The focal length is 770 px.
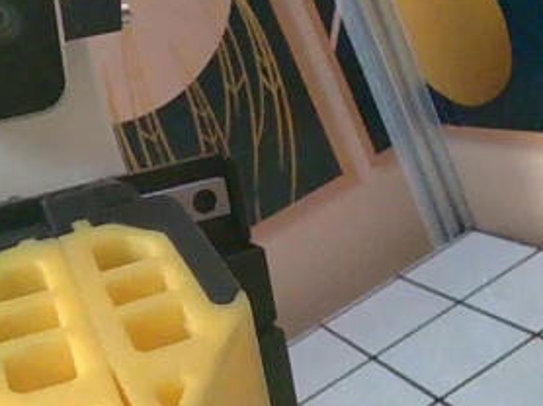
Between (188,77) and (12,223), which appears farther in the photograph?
(188,77)

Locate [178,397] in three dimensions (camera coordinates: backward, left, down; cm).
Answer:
(-10.8, 1.3, 2.8)

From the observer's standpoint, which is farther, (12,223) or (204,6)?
(204,6)

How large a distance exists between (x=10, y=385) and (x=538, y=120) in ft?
2.266

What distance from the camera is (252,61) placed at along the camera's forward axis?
815mm

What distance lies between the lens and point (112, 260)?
0.471ft

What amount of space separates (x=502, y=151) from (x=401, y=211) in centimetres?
14.6

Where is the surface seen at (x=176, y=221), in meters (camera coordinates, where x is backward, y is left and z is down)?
(-0.149, 0.019, 0.004)

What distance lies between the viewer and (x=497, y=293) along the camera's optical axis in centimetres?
74.5

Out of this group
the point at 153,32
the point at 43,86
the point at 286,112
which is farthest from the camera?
the point at 286,112

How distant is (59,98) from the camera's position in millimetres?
164

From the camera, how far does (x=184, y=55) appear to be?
78.5 centimetres

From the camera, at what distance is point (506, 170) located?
0.813 metres

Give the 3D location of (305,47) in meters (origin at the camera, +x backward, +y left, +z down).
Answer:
(-0.836, -0.033, -0.163)

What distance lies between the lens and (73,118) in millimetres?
172

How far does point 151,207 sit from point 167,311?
3.5cm

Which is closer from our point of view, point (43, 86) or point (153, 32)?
point (43, 86)

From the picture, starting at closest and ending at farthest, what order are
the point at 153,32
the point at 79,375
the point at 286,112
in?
the point at 79,375
the point at 153,32
the point at 286,112

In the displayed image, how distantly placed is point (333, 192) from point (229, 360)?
0.763m

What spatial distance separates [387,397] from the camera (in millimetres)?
665

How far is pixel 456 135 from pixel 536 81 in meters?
0.152

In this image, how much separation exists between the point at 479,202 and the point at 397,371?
0.882ft

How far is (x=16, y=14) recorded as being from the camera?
0.493 feet
